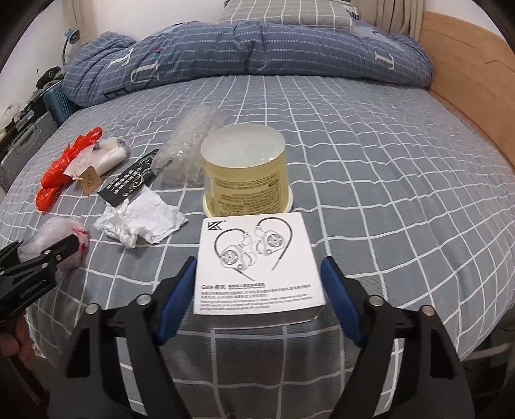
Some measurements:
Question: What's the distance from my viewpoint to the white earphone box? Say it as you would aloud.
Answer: eleven centimetres

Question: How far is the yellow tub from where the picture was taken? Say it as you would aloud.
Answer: thirteen centimetres

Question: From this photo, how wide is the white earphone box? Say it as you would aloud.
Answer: seven centimetres

